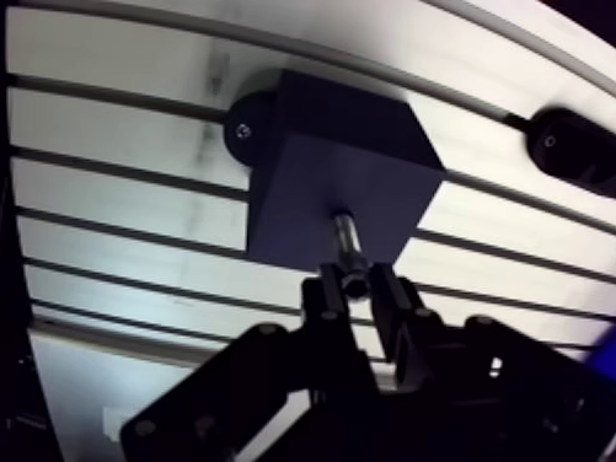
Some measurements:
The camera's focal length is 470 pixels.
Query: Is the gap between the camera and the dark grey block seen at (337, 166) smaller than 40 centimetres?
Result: yes
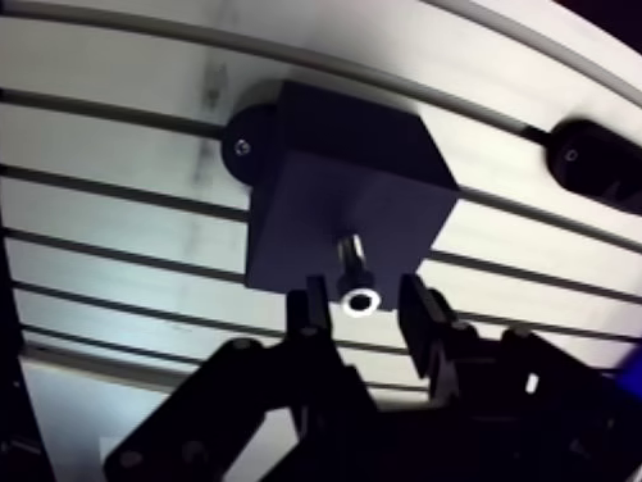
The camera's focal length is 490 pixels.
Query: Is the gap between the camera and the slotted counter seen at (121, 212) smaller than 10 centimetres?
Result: no
